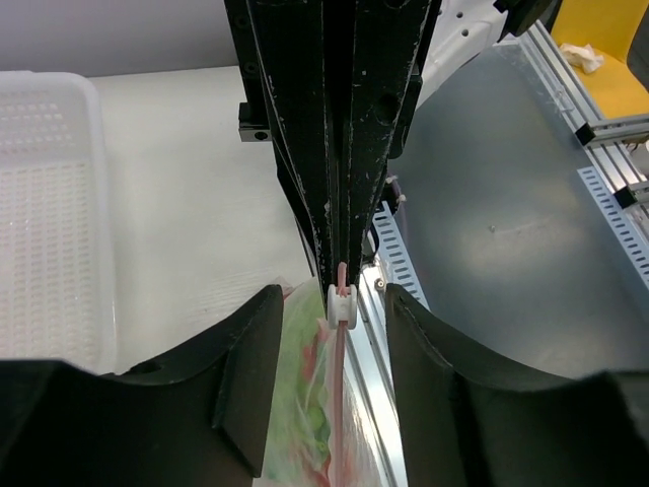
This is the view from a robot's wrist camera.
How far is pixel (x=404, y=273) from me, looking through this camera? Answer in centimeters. approx. 51.5cm
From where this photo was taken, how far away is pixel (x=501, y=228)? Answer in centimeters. approx. 56.8cm
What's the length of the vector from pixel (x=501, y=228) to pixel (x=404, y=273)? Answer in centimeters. approx. 17.1cm
